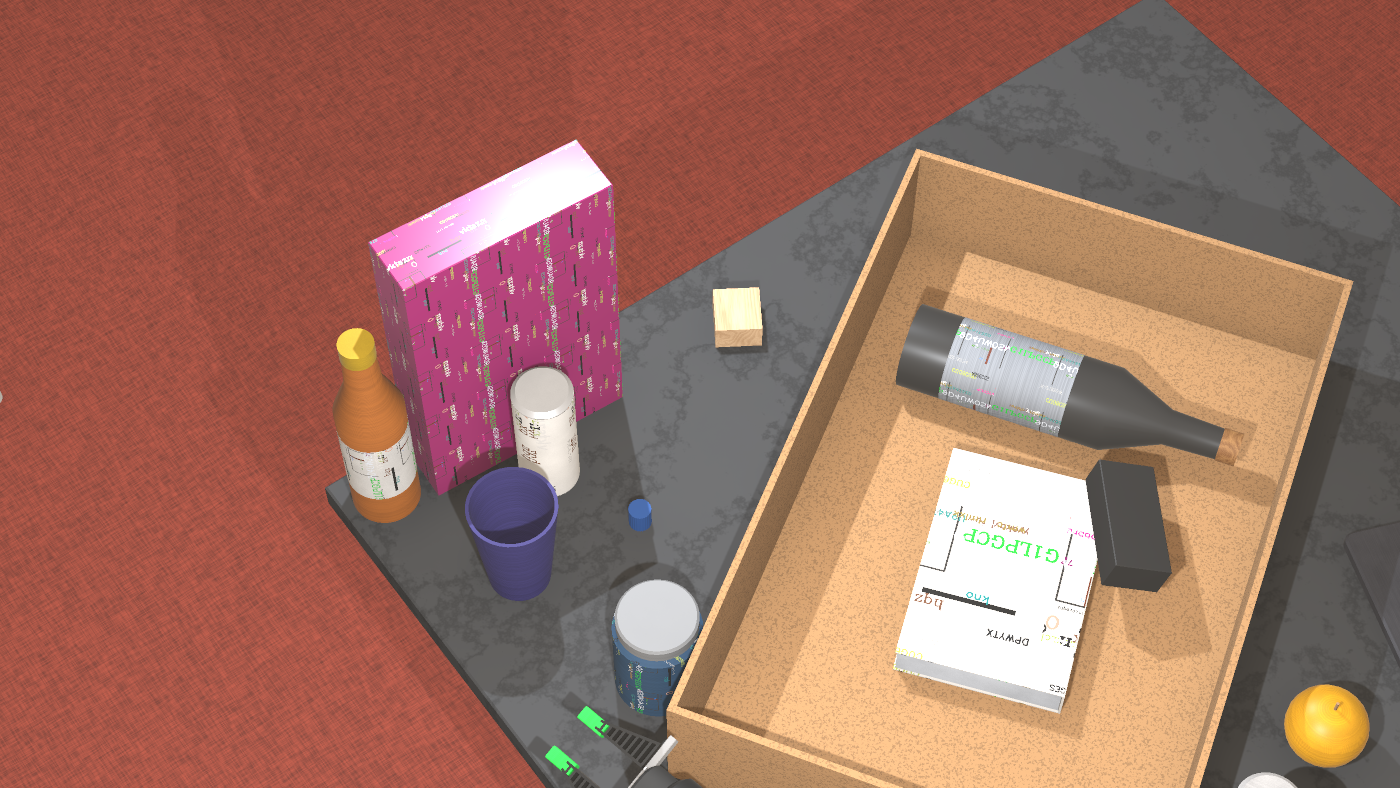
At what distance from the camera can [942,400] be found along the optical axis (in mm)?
2150

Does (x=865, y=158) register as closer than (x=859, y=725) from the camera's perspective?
No

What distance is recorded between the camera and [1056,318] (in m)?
2.199

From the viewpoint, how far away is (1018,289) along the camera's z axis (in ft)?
7.275

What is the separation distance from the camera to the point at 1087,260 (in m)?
2.184

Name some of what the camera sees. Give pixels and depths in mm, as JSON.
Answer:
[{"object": "cup", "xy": [514, 520], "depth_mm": 2035}, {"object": "box", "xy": [1128, 526], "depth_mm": 1999}]

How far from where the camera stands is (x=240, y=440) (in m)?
3.226

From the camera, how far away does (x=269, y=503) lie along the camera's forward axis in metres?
3.171

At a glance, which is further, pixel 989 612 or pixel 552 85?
pixel 552 85

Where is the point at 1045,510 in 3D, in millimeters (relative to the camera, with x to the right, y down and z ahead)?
(296, 100, 2051)

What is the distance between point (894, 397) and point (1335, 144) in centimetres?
159.9

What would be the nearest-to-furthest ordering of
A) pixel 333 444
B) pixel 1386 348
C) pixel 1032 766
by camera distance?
1. pixel 1032 766
2. pixel 1386 348
3. pixel 333 444

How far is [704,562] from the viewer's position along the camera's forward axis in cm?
206.1

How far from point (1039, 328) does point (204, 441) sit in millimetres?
1427

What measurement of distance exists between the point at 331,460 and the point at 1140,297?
1.363 metres

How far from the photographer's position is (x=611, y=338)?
2069 mm

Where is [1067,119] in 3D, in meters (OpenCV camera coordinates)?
(0.358, -0.267, 2.334)

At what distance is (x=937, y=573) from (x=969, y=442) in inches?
6.22
